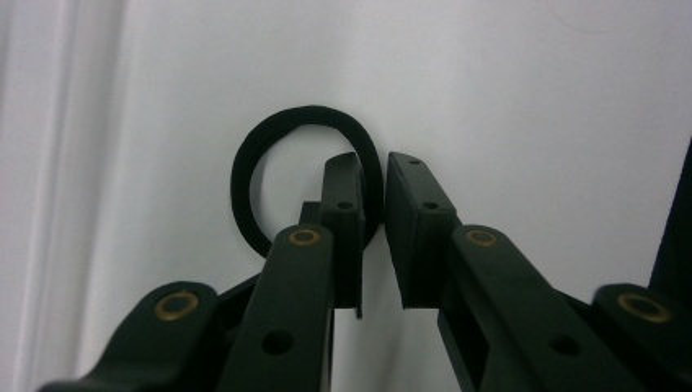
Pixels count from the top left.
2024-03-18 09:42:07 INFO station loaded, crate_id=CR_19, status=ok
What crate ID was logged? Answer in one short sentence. The logged crate ID is CR_19.
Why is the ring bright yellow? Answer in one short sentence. The ring is actually black, not yellow.
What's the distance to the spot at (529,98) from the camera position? 10.6 centimetres
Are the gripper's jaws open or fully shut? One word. Open
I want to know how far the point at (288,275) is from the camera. 6.2 centimetres
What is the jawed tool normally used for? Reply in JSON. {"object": "gripper", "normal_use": "grasping and holding objects"}
